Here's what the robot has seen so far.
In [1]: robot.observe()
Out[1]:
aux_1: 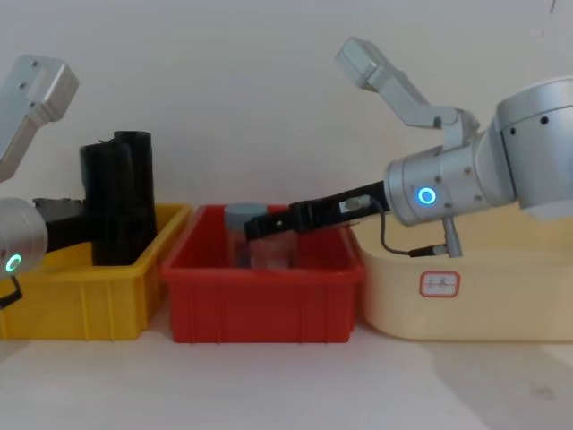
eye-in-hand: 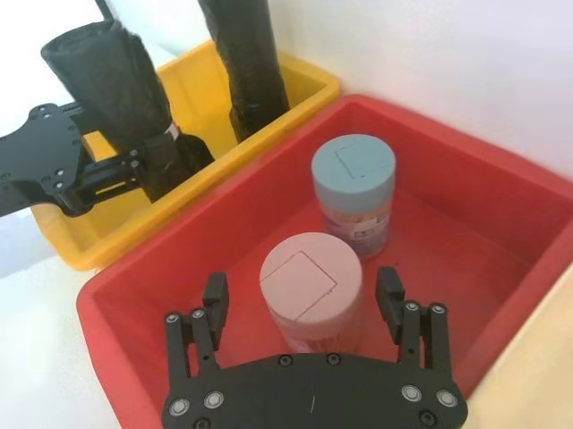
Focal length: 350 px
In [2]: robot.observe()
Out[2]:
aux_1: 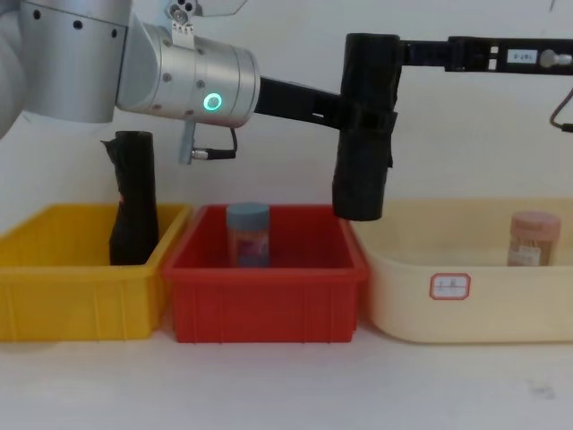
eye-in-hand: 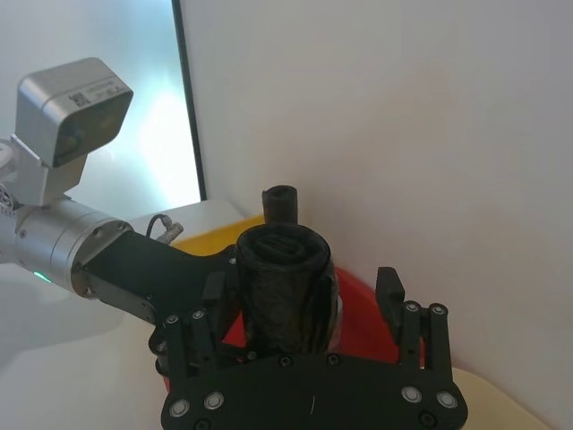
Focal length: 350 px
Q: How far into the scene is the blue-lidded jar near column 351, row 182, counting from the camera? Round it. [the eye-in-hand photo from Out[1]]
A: Roughly 8 inches.
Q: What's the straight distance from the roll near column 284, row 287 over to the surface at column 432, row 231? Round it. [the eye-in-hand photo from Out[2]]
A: Roughly 9 inches.
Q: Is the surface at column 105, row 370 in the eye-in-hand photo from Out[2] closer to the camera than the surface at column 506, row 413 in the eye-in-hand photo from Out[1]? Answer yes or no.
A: No.
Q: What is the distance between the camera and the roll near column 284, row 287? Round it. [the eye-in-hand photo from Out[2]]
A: Roughly 6 inches.
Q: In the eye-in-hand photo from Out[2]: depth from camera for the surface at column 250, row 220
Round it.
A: Roughly 23 inches.
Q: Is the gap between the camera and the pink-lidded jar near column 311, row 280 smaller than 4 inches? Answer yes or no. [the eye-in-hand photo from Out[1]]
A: No.
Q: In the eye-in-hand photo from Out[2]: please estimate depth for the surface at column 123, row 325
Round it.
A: Roughly 19 inches.
